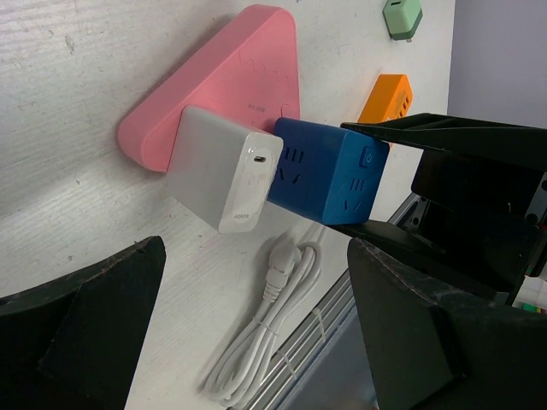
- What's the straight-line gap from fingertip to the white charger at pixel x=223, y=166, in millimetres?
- 45 mm.
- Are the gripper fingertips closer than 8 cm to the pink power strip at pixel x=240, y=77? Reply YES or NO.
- NO.
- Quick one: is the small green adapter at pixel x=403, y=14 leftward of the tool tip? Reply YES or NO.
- NO.
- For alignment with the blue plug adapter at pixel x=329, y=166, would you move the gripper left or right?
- Right.
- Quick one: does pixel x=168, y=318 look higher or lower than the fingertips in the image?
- Lower.
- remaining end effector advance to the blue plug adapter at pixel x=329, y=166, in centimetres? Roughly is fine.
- 6 cm.
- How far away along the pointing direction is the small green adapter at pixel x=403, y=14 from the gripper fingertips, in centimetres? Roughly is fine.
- 33 cm.
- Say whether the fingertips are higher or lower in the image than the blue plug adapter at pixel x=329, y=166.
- Lower.
